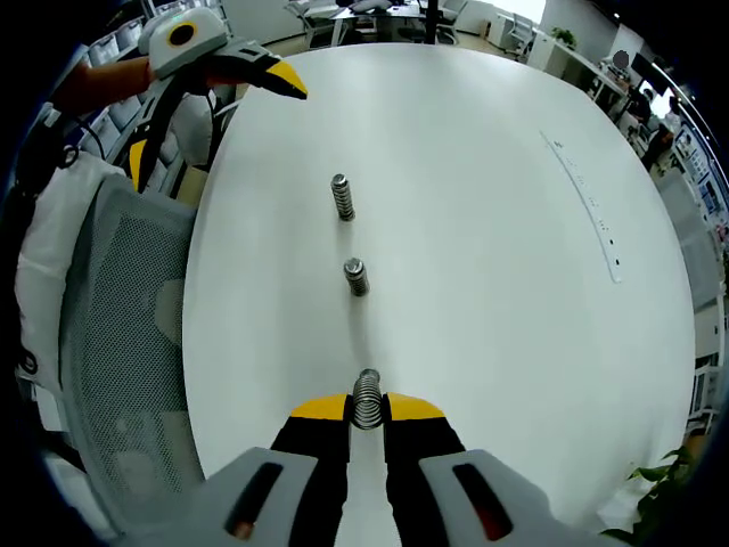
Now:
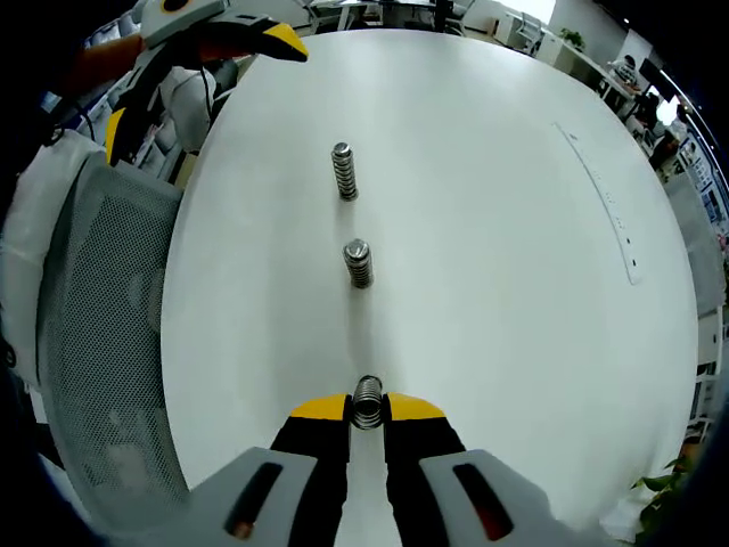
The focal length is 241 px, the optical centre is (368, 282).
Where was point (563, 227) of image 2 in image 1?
[545, 233]
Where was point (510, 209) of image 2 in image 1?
[493, 220]
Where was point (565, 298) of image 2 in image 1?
[546, 299]
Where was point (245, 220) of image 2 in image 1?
[256, 239]
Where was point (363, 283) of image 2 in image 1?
[361, 292]
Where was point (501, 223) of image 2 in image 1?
[484, 234]
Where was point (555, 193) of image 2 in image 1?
[538, 201]
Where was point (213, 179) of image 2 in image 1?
[224, 200]
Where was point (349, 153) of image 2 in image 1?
[346, 183]
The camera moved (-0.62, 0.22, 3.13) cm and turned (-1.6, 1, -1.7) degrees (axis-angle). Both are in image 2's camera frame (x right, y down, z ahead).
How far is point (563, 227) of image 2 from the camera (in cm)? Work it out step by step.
Match in image 1: (545, 233)
Lens distortion: too large to triangulate
Estimated depth ≈ 19.2 cm
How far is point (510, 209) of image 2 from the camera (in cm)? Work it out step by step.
Match in image 1: (493, 220)
Lens distortion: too large to triangulate
Estimated depth ≈ 19.7 cm
